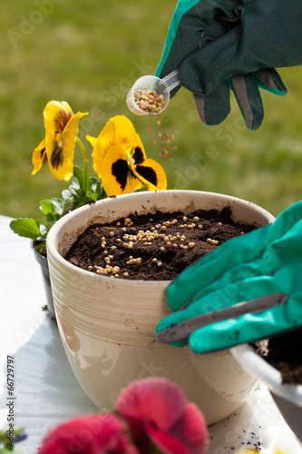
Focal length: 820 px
[request] which one closer to camera, the white ceramic flower pot at x=136, y=312 or the black plastic plant pot at x=45, y=280?
[reply] The white ceramic flower pot.
[request] Range to pixel x=138, y=207? Round it.
[reply] 34 inches.
[request] Camera-to-plastic measuring scoop range? Round it.
[reply] 34 inches.
[request] Checking: how far is pixel x=300, y=21 from my camera right now? Round it.
[reply] 32 inches.
[request] How far is the yellow pansy flower at x=124, y=160 away from the black plastic plant pot at x=45, y=280? Round it.
[reply] 6 inches.
[request] What is the distance between the camera and pixel x=248, y=336? Round it.
[reply] 25 inches.
[request] Is the yellow pansy flower at x=124, y=160 or is pixel x=121, y=360 the farther one from the camera?
[reply] The yellow pansy flower at x=124, y=160.
